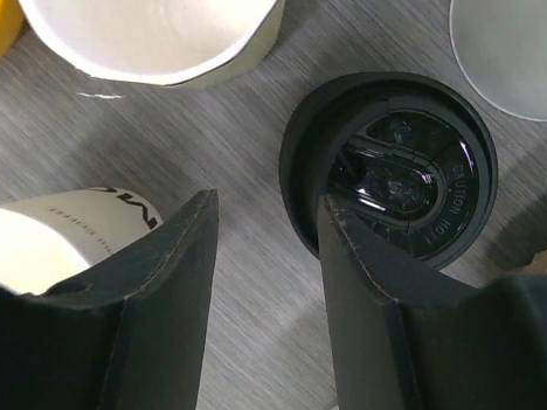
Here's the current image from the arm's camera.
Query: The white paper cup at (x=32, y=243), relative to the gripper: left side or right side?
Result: left
